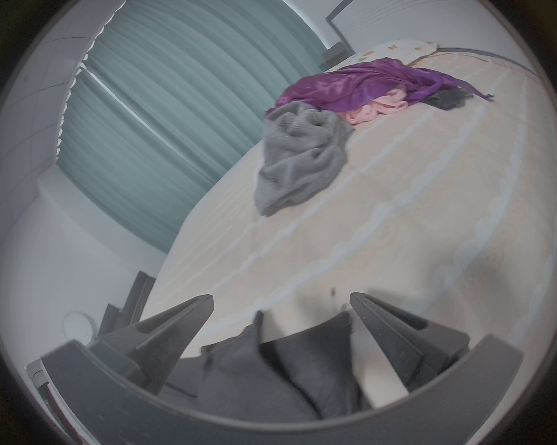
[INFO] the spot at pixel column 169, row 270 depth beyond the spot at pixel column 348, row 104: 35.3 centimetres.
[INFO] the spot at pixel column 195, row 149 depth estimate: 125.6 centimetres.
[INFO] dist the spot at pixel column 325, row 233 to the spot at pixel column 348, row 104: 27.5 centimetres.
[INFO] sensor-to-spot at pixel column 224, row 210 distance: 48.0 centimetres.
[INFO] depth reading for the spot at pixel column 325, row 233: 16.5 centimetres.
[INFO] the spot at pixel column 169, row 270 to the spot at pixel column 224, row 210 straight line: 43.9 centimetres.
